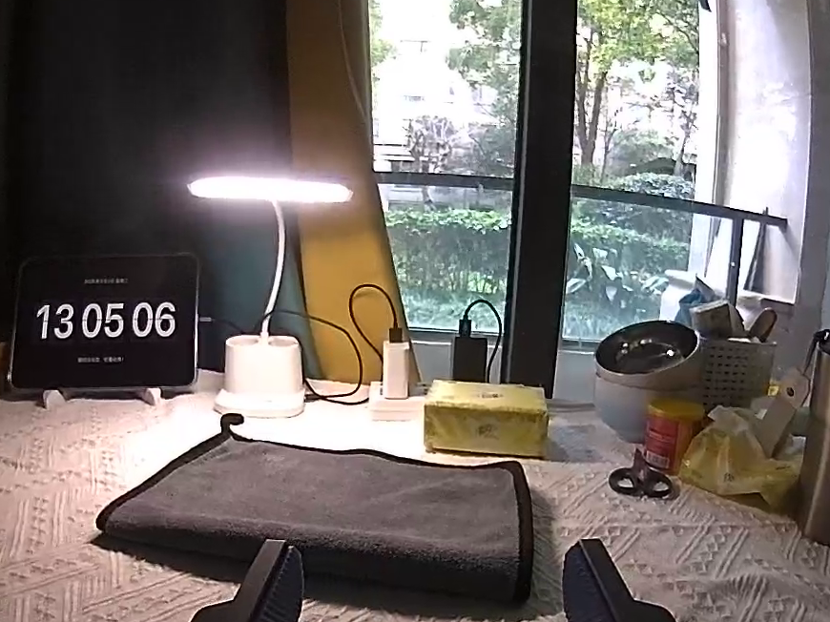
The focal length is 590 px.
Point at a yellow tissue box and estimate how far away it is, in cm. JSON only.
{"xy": [500, 420], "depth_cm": 56.5}
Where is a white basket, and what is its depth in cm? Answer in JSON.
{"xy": [734, 368], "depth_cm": 60.7}
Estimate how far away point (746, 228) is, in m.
2.268
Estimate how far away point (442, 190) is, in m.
2.217
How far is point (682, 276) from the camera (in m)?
2.466
